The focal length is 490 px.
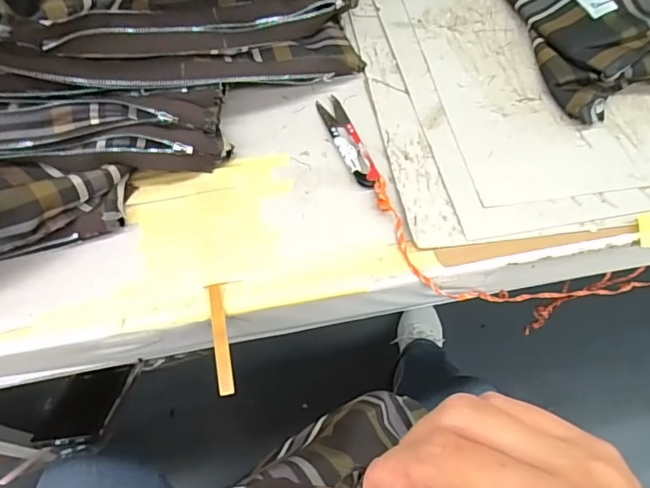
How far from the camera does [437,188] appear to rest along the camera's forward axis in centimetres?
40.9

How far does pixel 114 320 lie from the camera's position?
34.6cm

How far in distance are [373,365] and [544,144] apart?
2.427 ft

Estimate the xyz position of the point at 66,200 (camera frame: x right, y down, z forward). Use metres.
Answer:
(-0.185, -0.031, 0.354)

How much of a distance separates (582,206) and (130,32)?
37.3 cm

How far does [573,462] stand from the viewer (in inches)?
5.89

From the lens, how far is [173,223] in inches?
15.13

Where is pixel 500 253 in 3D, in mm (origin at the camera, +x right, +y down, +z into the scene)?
(136, 7, 384)

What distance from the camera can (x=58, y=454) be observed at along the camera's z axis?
57.1 cm

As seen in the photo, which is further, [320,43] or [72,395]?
[72,395]

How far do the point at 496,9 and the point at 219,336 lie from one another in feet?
1.432

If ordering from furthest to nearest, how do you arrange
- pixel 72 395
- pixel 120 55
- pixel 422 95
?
pixel 72 395
pixel 422 95
pixel 120 55

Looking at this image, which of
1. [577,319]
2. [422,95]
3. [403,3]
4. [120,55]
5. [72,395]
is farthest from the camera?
[577,319]

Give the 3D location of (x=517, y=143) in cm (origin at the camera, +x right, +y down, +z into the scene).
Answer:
(16.8, -8.8, 43.2)

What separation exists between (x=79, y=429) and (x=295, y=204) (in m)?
0.471

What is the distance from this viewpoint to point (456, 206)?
40.0cm

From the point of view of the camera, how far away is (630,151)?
433 millimetres

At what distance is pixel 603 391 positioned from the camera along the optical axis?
1.063 m

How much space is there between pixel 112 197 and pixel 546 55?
1.350ft

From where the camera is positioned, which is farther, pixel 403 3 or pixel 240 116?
pixel 403 3

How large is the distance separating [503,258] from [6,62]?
378 mm

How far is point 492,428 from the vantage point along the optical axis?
6.39 inches

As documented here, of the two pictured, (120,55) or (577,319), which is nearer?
(120,55)
